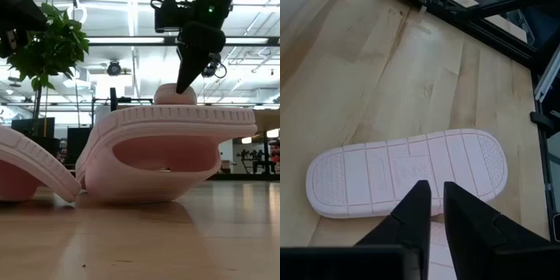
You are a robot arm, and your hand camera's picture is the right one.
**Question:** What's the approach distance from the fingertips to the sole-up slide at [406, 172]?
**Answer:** 17.8cm

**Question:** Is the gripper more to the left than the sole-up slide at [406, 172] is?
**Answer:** No

